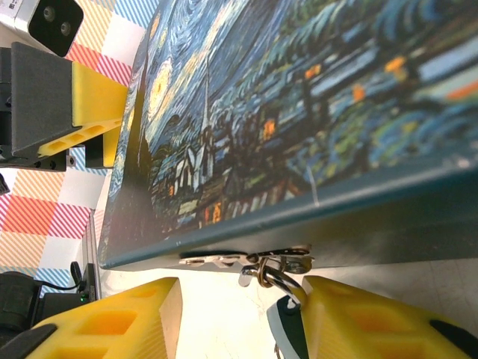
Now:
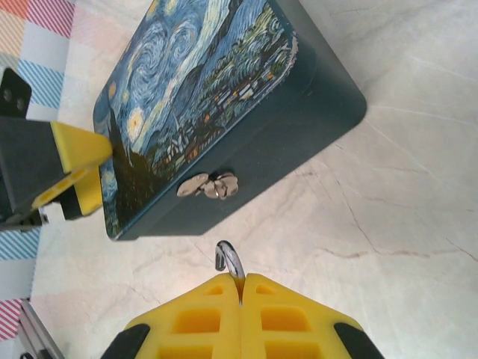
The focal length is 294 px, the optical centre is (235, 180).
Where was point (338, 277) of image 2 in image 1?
out of view
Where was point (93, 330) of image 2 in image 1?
[121, 273]
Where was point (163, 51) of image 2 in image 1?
out of view
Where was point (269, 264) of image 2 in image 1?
hidden
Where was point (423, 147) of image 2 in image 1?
out of view
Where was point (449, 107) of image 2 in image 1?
out of view
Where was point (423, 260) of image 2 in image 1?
out of view
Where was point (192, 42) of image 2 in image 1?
out of view
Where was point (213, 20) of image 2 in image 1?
out of view
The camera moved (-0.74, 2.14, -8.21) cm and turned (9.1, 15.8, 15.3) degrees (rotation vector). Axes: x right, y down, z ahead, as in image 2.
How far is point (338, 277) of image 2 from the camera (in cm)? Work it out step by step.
In image 1: out of view, so can't triangulate
Depth ≈ 16.1 cm
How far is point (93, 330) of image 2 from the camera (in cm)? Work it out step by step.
In image 1: (121, 273)
Lens distortion: small
With the camera's turn undone = (121, 273) rotated by (-9.1, -15.8, -15.3) degrees = (45, 394)
Disparity in y = 394 − 330 = 64 px
Pixels from centre = 394 − 180 = 214 px
Depth = (focal length × move down − pixels from centre × move ahead) ÷ disparity = (294 × 2.14 − 214 × (-8.21)) ÷ 64 = (629.16 − (-1756.94)) ÷ 64 = 2386.1 ÷ 64 = 37.3 cm
